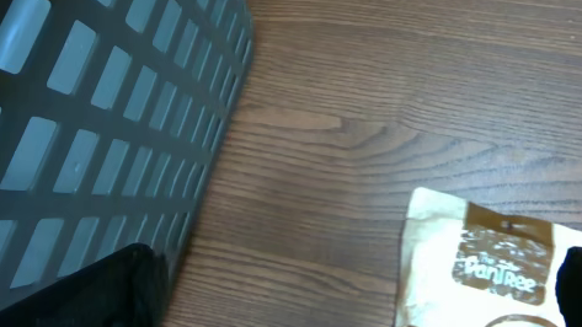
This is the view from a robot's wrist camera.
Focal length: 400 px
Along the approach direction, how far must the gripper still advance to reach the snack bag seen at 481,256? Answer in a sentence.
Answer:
For the fingertips to be even with the snack bag seen at 481,256, the arm must advance 169 mm.
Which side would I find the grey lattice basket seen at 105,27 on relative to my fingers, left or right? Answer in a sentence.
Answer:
To line up with the grey lattice basket seen at 105,27, the gripper must shift left.
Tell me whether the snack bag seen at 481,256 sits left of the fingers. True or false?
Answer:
False
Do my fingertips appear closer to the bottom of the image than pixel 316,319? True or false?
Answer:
False.
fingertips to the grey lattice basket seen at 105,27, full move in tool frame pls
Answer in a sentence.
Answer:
The TCP reaches the grey lattice basket seen at 105,27 after a tool-frame translation of 100 mm to the left, 37 mm up and 94 mm forward.
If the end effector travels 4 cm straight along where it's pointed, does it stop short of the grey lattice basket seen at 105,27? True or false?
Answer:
True
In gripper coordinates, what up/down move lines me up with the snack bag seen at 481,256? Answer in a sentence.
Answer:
The gripper's vertical error to the snack bag seen at 481,256, expressed in its own frame, is 159 mm down.
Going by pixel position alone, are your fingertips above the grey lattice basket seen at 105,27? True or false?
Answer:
False.
